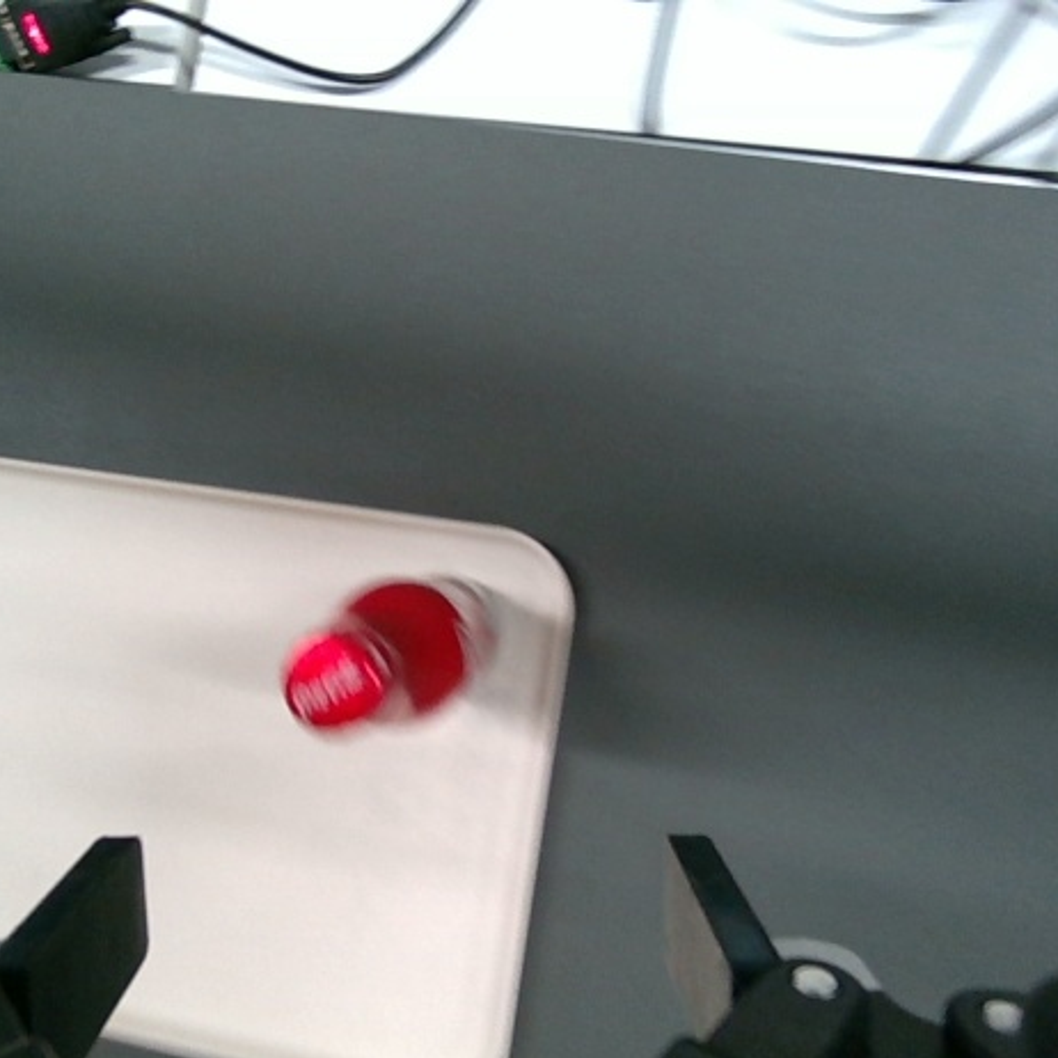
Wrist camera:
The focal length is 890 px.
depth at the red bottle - 277 millimeters.
